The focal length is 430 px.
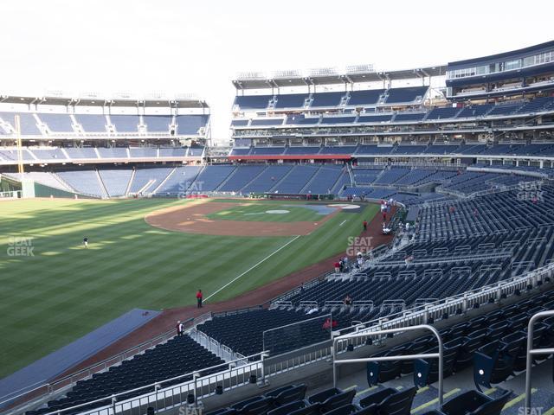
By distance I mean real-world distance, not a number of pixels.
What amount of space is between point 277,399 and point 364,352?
3123mm

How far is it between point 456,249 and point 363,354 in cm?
1836

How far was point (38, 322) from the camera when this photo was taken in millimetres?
20297

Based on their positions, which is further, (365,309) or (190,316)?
(190,316)

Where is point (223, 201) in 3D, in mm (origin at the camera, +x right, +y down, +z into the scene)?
(-8428, -1028, 67438)

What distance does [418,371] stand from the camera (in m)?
7.85

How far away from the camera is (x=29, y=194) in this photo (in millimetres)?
71375

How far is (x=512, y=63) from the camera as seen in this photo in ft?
197

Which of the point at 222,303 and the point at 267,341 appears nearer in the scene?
the point at 267,341

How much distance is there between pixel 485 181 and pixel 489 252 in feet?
104

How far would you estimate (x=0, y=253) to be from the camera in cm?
3297

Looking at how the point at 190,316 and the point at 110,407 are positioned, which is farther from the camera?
the point at 190,316

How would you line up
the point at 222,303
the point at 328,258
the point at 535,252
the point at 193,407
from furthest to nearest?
the point at 328,258, the point at 222,303, the point at 535,252, the point at 193,407

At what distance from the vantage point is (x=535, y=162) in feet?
169

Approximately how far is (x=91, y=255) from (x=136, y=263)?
4608mm

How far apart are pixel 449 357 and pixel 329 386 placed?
2.68 m

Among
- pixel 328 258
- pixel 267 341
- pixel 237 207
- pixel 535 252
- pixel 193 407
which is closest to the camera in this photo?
pixel 193 407

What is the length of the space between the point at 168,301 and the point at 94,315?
12.5 ft

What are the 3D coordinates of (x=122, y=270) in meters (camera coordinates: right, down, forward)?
(-10.35, 4.21, 28.55)

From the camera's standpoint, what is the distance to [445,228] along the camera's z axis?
109ft

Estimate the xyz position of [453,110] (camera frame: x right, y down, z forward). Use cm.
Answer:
(2789, -1542, 6744)

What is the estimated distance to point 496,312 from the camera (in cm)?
1141

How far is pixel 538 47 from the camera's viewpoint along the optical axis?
5572cm
